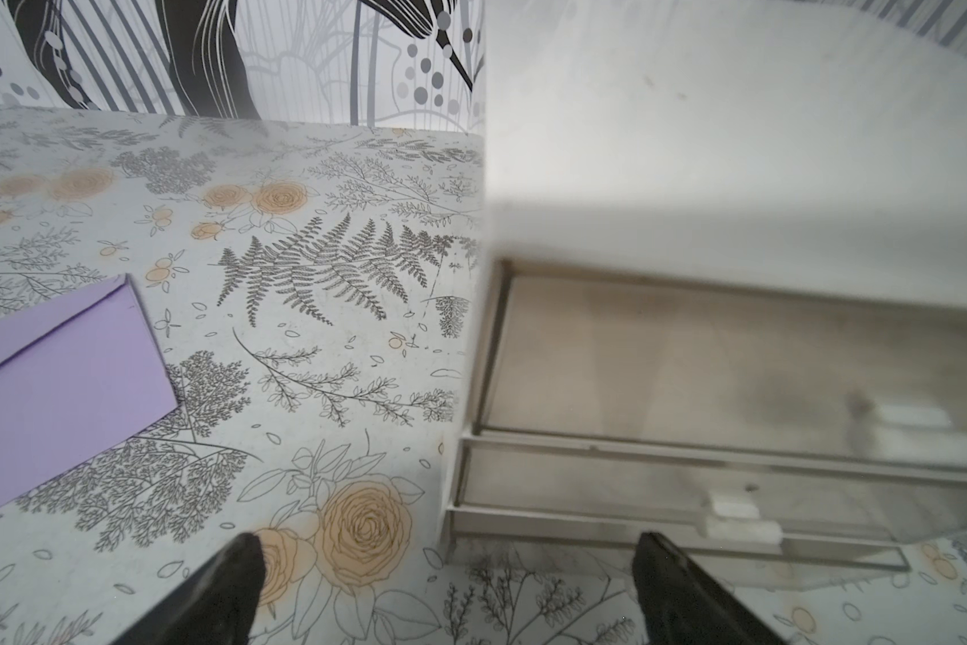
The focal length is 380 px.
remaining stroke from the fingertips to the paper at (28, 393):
9cm
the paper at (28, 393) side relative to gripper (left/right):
left
